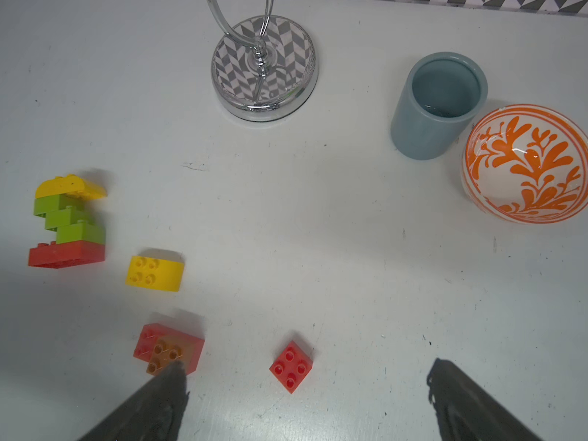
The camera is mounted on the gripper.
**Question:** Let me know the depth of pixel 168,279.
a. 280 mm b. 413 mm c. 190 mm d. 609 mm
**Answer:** a

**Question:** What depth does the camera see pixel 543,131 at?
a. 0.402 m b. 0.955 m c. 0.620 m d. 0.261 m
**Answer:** d

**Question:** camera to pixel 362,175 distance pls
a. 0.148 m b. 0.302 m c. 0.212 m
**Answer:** b

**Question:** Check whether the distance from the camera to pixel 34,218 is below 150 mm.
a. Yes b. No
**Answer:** b

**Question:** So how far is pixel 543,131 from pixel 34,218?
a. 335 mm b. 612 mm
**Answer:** b

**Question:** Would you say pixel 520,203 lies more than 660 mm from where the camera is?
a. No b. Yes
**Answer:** a

